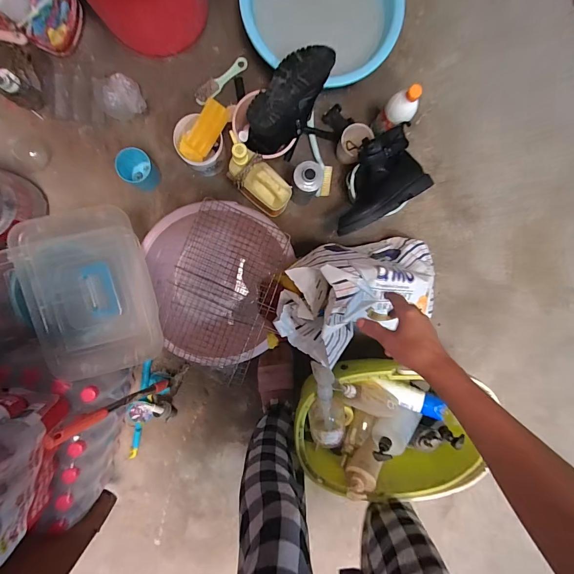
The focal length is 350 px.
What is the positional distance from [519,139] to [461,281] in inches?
16.92

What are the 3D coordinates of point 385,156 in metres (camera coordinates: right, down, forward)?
(0.223, -0.295, 0.785)

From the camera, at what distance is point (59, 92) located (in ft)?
2.861

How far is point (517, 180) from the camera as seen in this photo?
39.08 inches

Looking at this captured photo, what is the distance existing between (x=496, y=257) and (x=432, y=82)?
522mm

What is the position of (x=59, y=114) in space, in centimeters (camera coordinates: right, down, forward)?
(-57.5, -43.7, 87.9)

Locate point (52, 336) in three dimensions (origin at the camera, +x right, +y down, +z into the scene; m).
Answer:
(-0.474, 0.100, 0.703)

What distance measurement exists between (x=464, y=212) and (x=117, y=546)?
53.70 inches

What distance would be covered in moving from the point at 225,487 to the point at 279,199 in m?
0.821

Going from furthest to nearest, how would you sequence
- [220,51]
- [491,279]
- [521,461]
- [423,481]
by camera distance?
[491,279]
[220,51]
[423,481]
[521,461]

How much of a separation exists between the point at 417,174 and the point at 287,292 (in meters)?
0.403

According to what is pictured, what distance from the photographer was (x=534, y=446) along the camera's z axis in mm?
291

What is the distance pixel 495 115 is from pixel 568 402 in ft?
2.952

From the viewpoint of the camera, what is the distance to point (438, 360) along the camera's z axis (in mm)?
368

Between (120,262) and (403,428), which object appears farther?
(403,428)

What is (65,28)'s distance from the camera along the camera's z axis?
852 mm

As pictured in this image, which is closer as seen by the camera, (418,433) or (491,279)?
(418,433)

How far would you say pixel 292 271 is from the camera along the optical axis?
677mm

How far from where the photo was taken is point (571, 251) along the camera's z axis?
1025 mm

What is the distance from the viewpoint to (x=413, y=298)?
761mm

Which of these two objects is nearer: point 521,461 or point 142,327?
point 521,461

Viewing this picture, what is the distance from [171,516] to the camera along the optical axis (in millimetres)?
978

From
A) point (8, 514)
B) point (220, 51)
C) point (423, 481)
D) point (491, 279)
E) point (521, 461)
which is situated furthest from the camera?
point (491, 279)
